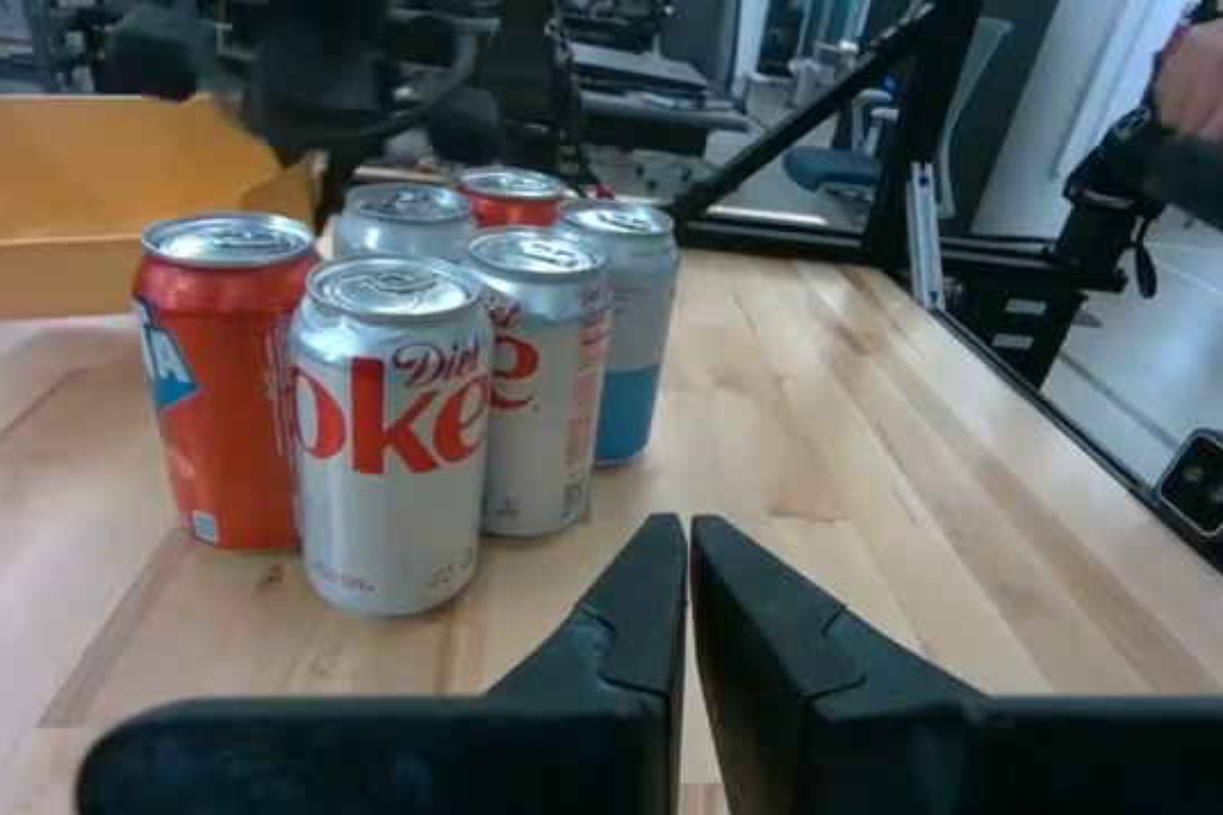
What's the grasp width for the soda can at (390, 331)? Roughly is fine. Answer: 6 centimeters.
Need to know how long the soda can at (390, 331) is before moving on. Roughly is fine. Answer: 12 centimeters.
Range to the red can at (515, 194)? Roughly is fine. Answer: 35 centimeters.
